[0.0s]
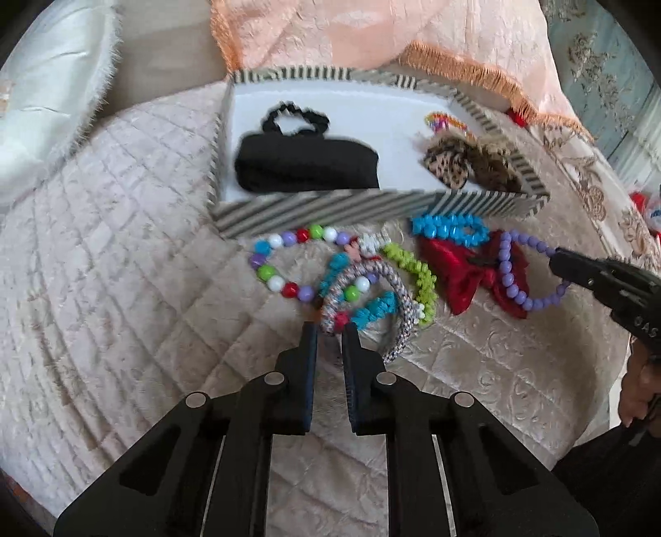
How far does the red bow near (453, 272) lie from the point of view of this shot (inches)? I'd say 5.9 inches.
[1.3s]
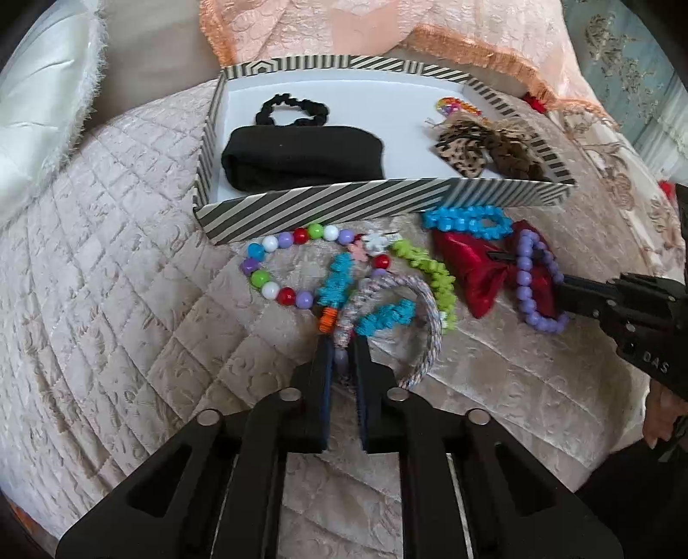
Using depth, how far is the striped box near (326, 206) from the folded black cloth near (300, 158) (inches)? Roughly 1.5 inches.
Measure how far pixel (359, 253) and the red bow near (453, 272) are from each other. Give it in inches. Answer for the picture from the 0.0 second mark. Around 2.5 inches, point to point.
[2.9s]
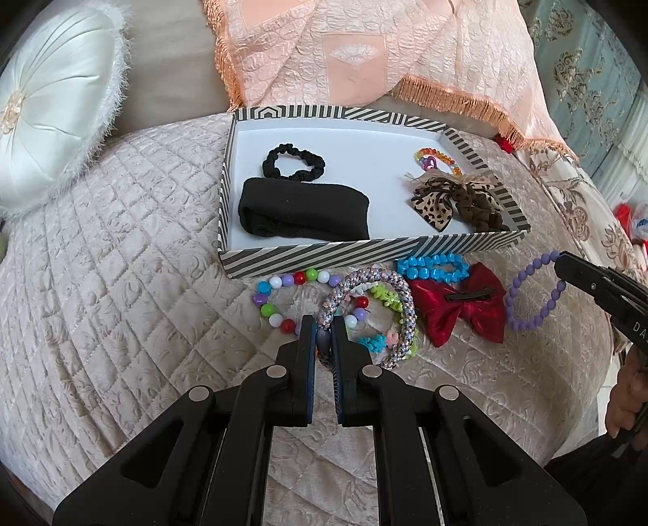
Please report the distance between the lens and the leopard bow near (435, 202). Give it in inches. That's 9.5 inches.
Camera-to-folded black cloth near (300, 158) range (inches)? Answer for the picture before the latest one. Maybe 5.8 inches.
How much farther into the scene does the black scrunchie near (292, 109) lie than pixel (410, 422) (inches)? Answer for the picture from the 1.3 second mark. Roughly 5.8 inches.
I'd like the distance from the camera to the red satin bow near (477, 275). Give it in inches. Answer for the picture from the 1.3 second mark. 5.4 inches or so.
